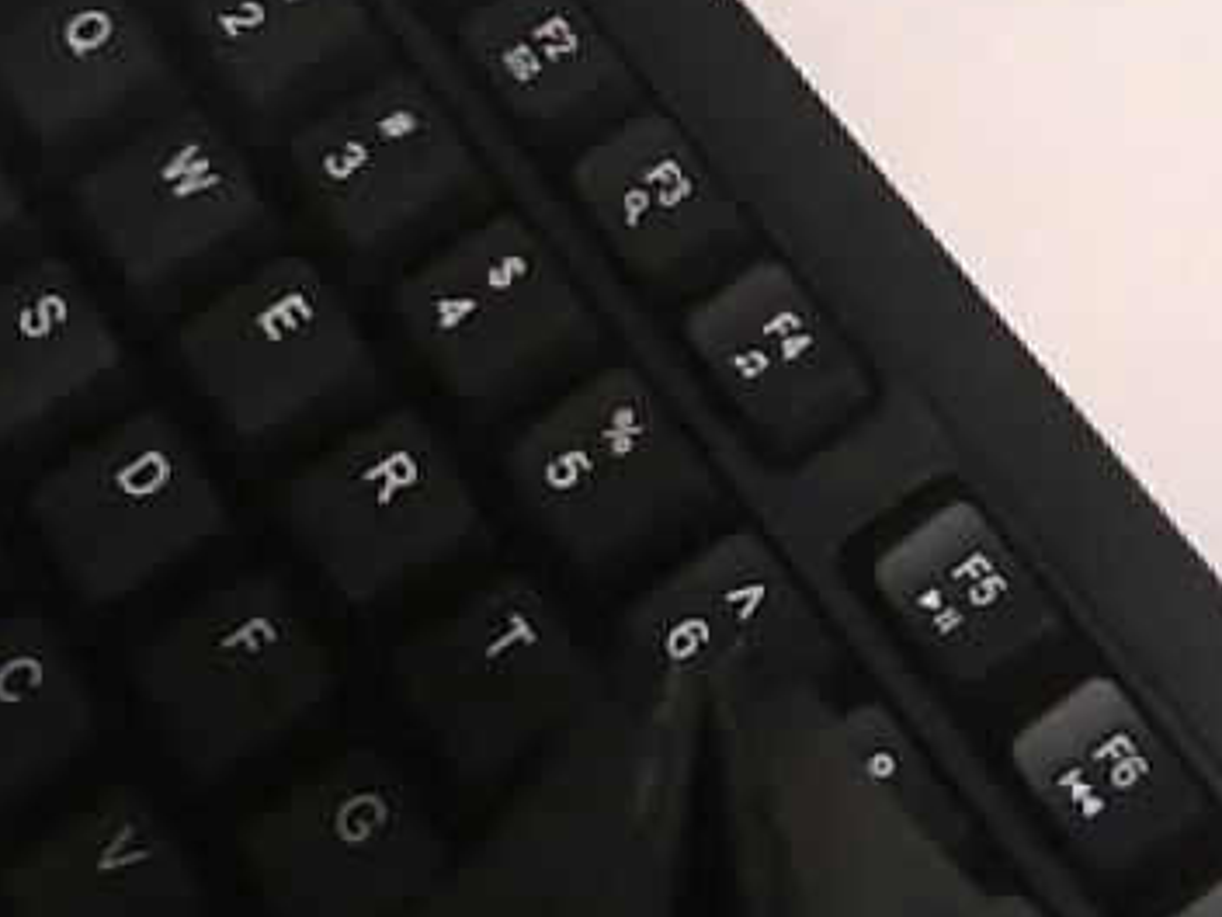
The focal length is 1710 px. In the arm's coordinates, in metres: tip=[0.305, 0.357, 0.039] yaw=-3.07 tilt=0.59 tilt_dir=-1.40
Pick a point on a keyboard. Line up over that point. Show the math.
Keyboard: pixel (230, 286)
Going straight down, the gripper lands at: (712, 849)
Offset right in the picture ≈ -0.048 m
Offset up in the picture ≈ 0.053 m
Picture right, in the arm's axes = (cos(yaw), sin(yaw)) = (cos(-3.07), sin(-3.07)) = (-0.997, -0.072)
Picture up, in the arm's axes = (-sin(yaw), cos(yaw)) = (0.072, -0.997)
Move = offset right * picture right + offset up * picture up = -0.048 * (-0.997, -0.072) + 0.053 * (0.072, -0.997) = (0.052, -0.049) m
Goal = tip + move = (0.305, 0.357) + (0.052, -0.049) = (0.357, 0.308) m
Length of the move = sqrt(0.052^2 + (-0.049)^2) = 0.071 m
Lined up to begin with (within 0.02 m)? 0.071 >= 0.02, so no
